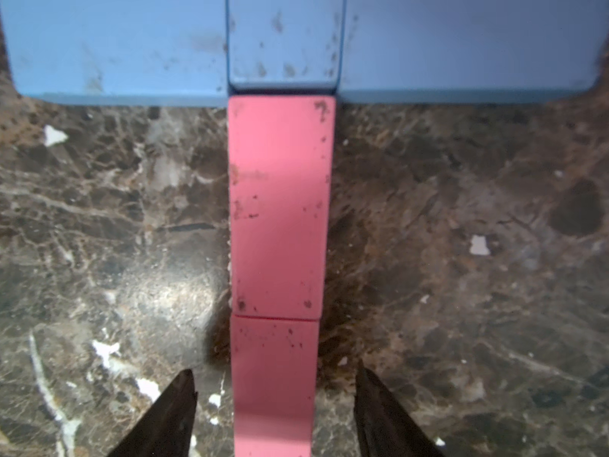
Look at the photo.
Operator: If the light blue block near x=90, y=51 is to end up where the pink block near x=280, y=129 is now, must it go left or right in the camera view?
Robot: Right
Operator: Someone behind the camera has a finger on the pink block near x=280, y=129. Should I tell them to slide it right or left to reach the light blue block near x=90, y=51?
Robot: Left
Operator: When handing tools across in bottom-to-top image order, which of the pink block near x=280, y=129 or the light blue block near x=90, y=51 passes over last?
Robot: The light blue block
